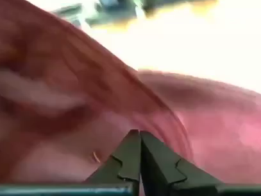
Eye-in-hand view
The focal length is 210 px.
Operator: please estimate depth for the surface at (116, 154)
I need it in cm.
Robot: 7.5 centimetres
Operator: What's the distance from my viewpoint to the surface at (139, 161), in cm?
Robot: 7.2 centimetres
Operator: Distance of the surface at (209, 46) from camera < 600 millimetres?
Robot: yes
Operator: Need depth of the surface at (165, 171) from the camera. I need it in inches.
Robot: 2.6 inches
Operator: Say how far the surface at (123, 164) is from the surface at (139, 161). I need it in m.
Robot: 0.007 metres
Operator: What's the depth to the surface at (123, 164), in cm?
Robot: 6.7 centimetres
